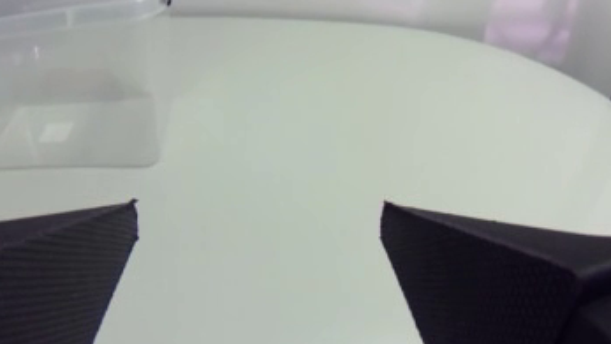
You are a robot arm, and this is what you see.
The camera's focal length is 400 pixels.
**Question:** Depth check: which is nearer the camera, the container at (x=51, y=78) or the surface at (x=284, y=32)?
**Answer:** container at (x=51, y=78)

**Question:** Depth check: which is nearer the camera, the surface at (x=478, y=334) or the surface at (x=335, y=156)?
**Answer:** surface at (x=478, y=334)

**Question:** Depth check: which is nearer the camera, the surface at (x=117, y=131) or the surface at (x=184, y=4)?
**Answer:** surface at (x=117, y=131)

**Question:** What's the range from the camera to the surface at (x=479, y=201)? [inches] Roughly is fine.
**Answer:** 15

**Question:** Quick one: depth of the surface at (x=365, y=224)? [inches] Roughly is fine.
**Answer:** 14

